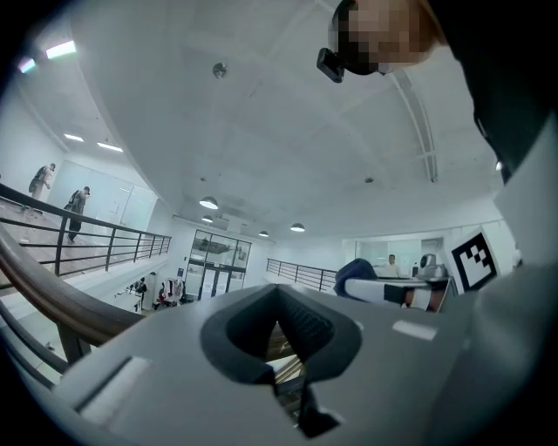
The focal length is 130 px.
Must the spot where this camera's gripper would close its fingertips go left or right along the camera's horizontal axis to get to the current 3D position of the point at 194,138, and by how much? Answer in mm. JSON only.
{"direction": "left", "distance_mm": 1948}

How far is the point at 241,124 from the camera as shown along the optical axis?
2139 millimetres

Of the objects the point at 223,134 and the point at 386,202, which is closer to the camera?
the point at 223,134

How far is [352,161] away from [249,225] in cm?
558.8

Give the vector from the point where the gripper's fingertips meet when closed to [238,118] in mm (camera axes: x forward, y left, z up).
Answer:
(1918, 735, 1991)

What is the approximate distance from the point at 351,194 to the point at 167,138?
502.6cm

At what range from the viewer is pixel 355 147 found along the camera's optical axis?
2.190 m

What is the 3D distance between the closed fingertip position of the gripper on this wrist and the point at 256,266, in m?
7.966

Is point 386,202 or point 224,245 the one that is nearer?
point 386,202

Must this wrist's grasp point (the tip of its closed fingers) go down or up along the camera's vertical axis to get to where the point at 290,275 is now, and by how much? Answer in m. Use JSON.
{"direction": "down", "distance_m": 2.396}

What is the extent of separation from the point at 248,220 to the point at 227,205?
4.842 ft

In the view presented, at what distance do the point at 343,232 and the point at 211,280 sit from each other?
6.807 meters

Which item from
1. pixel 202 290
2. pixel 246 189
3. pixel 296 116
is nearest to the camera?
pixel 296 116

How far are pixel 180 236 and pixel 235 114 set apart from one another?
6.039 meters

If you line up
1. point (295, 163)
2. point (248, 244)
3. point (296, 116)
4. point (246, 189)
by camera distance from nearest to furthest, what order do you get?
point (296, 116)
point (295, 163)
point (246, 189)
point (248, 244)

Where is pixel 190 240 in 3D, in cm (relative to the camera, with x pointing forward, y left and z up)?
(592.7, 438.0, -90.1)

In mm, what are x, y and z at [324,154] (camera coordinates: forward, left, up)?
(2567, -1010, 1473)

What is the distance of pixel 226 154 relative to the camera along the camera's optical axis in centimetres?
297.4

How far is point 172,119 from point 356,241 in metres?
6.601

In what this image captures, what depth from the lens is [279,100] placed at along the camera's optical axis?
1.637m

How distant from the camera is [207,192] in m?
4.883

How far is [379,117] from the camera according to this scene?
1.453 meters

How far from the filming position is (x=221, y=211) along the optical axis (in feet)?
19.533

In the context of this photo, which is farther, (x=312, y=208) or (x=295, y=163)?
(x=312, y=208)

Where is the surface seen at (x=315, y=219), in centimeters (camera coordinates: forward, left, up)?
(508.6, -147.5, 12.0)

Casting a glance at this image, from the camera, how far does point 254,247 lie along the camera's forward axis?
25.226 feet

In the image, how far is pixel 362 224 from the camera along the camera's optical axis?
380.7cm
